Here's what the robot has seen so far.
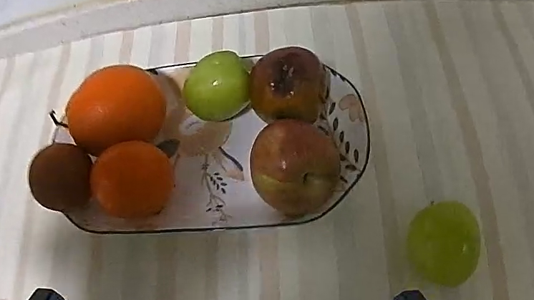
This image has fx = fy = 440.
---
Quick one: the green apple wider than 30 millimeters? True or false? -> True
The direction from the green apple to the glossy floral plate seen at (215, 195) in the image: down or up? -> down
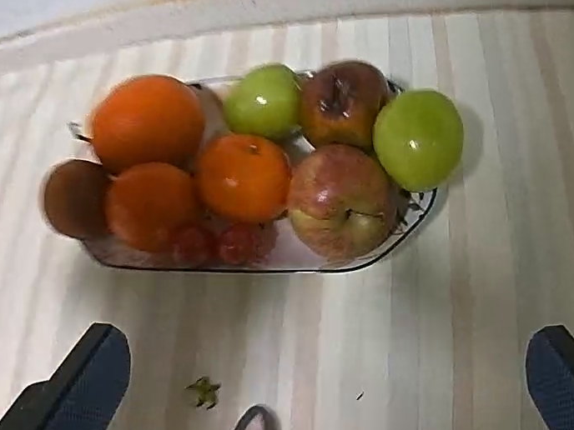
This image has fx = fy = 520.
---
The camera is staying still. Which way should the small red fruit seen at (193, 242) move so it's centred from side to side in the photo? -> right
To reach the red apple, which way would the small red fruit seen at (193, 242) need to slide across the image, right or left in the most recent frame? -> right
